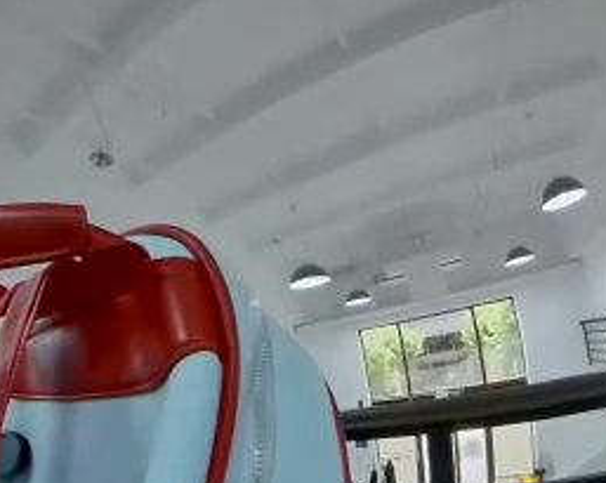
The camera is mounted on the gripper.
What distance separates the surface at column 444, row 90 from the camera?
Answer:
Roughly 4.71 m
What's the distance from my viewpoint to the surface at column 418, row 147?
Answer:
Roughly 5.59 m
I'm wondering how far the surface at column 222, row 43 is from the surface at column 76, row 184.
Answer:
Roughly 2.40 m
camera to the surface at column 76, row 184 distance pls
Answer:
Roughly 3.87 m
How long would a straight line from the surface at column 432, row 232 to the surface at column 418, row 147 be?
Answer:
Roughly 2.87 m
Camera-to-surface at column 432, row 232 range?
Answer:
Roughly 8.02 m
